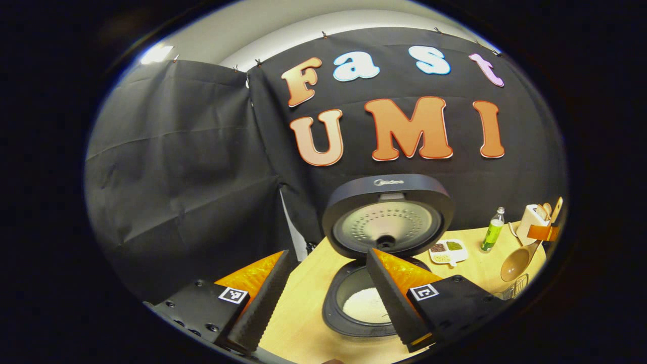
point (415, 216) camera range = 22.5 cm
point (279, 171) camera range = 104.7 cm
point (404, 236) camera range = 27.4 cm
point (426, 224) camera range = 23.3 cm
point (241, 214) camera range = 76.6 cm
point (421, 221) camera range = 23.1 cm
